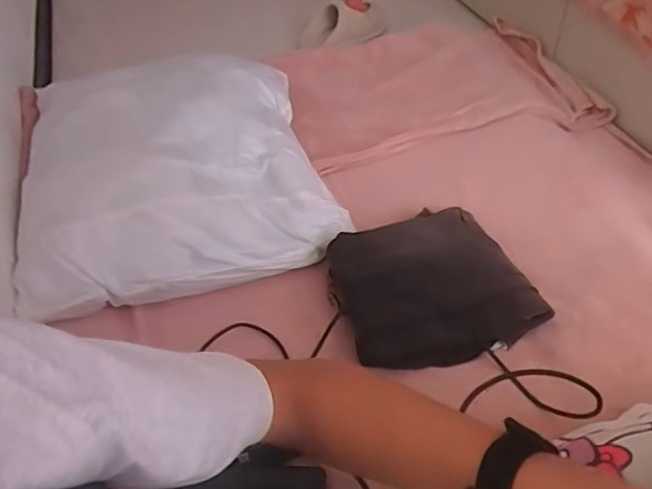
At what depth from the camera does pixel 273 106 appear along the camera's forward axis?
0.94 meters

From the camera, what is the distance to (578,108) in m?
1.08

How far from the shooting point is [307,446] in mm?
381

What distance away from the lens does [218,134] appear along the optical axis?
845 millimetres

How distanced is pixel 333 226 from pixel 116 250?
0.945 ft

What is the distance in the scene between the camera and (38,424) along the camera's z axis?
249 millimetres

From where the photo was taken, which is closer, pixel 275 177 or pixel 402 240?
pixel 402 240

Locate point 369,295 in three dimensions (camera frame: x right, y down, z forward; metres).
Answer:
(0.053, 0.061, 0.685)

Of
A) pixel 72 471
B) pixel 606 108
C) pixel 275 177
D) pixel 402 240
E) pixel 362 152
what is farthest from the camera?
pixel 606 108

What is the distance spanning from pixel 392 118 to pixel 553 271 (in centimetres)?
41.0

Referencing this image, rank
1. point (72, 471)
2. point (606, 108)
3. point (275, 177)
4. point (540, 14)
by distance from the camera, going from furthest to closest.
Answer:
point (540, 14), point (606, 108), point (275, 177), point (72, 471)

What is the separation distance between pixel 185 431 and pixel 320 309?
481 millimetres

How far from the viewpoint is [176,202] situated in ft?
2.46

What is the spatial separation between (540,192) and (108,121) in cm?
66.3

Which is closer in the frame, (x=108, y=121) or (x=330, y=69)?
(x=108, y=121)

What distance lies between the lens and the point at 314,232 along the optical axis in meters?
0.80

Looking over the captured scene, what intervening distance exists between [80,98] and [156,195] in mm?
322

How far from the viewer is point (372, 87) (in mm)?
1075

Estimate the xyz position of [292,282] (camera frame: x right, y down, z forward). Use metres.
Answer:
(-0.046, 0.052, 0.796)

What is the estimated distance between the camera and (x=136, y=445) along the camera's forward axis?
0.965 feet

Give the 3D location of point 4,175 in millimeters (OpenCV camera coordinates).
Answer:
(-487, -105, 893)

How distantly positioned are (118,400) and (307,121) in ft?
2.60

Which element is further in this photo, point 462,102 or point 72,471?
point 462,102
